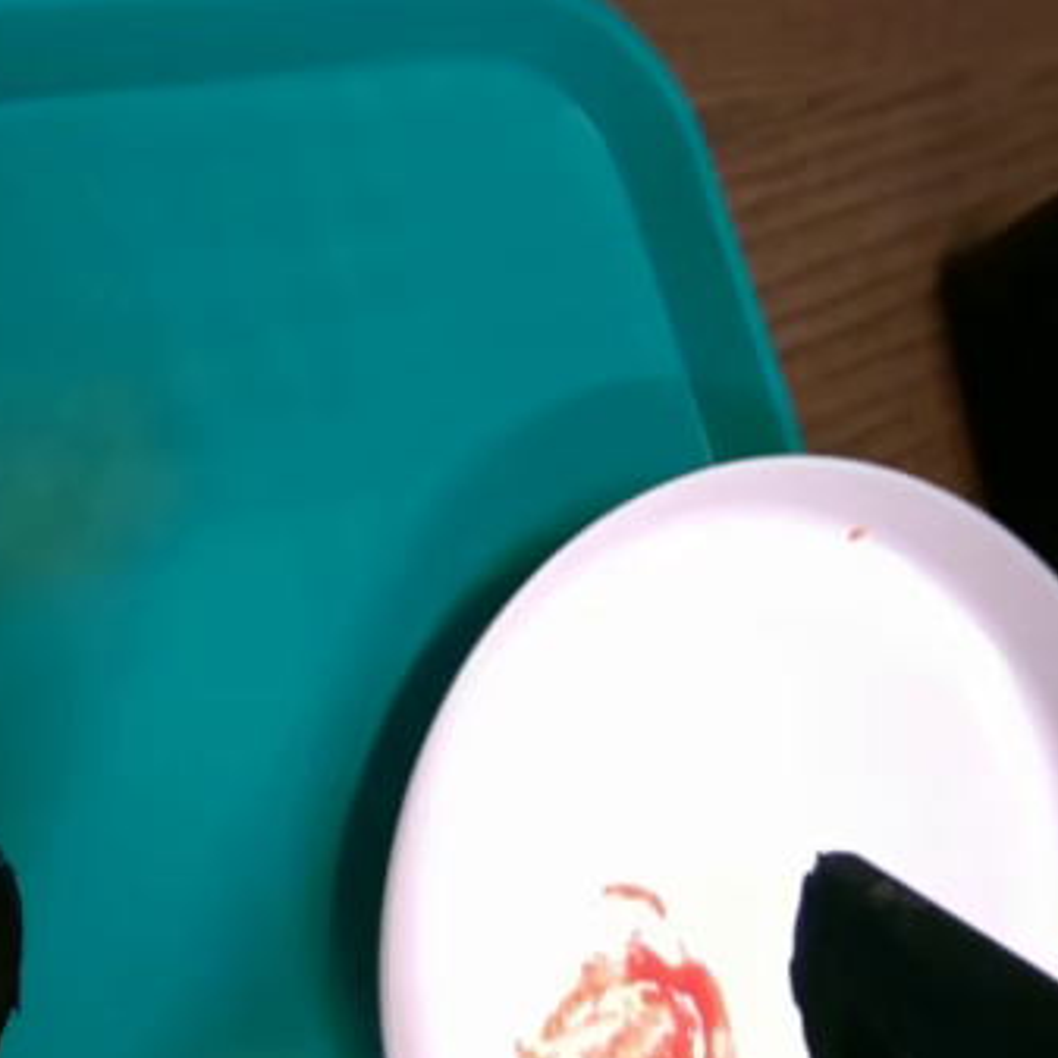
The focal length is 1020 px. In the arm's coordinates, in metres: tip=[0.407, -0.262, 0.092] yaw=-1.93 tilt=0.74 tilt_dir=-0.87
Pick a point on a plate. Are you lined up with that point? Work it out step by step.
Plate: pixel (783, 761)
Spot straight below the gripper: (179, 807)
Error right in the picture: about 0.132 m
Error up in the picture: about 0.008 m
Picture right, in the arm's axes = (cos(yaw), sin(yaw)) = (cos(-1.93), sin(-1.93)) = (-0.352, -0.936)
Picture up, in the arm's axes = (-sin(yaw), cos(yaw)) = (0.936, -0.352)
Move = error right * picture right + error up * picture up = 0.132 * (-0.352, -0.936) + 0.008 * (0.936, -0.352) = (-0.039, -0.126) m
Goal = tip + move = (0.407, -0.262) + (-0.039, -0.126) = (0.368, -0.388) m
Distance to move = sqrt((-0.039)^2 + (-0.126)^2) = 0.132 m
Lined up (within 0.02 m)? 0.132 >= 0.02, so no
